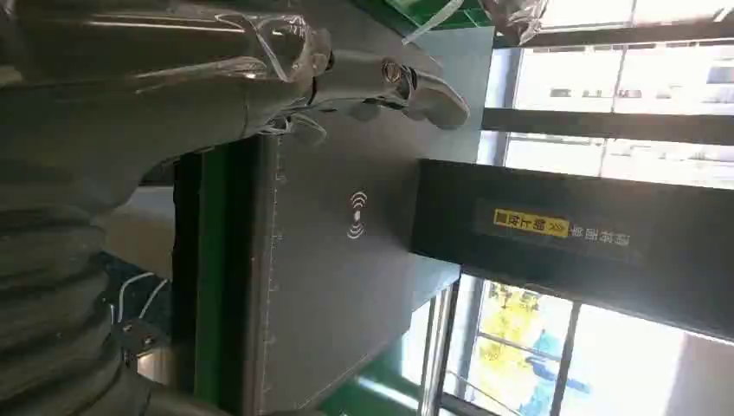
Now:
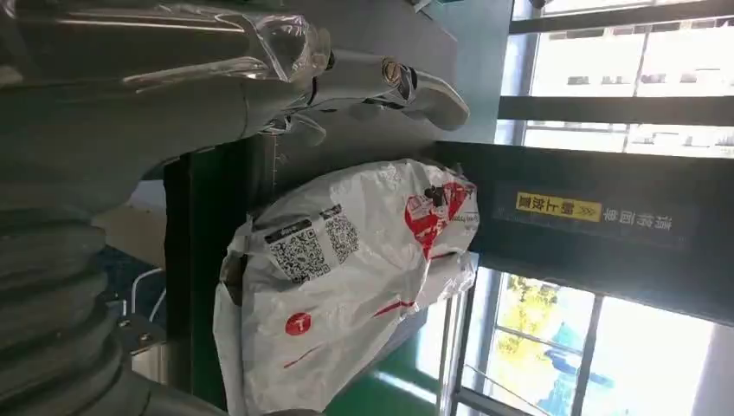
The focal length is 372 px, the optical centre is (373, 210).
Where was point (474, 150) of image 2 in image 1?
[456, 168]
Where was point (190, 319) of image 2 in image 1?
[195, 323]
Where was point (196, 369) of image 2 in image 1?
[199, 370]
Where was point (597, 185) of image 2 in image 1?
[566, 204]
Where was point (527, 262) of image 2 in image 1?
[503, 272]
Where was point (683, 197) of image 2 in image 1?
[640, 216]
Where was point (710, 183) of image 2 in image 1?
[662, 204]
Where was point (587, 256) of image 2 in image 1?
[556, 268]
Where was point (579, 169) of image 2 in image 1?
[550, 189]
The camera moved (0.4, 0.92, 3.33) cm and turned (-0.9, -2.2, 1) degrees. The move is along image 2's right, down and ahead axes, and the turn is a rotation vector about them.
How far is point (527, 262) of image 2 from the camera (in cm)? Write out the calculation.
In image 1: (503, 272)
Lens distortion: small
Without the rotation = (503, 272) rotated by (0.9, 2.2, -1) degrees = (520, 264)
Parallax in x = 520 - 527 = -7 px, too small to triangulate
Depth by eye ~ 45.4 cm
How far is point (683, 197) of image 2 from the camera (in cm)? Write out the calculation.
In image 1: (640, 216)
Lens distortion: small
Without the rotation = (640, 216) rotated by (0.9, 2.2, -1) degrees = (662, 205)
Parallax in x = 662 - 683 = -21 px
Pixels from centre = 662 - 373 = 289 px
Depth = (focal length * move right - pixels from centre * move ahead) / parallax = (372 * 0.4 - 289 * 3.33) / (-21) = (148.8 - 962.37) / (-21) = -813.57 / (-21) = 38.7 cm
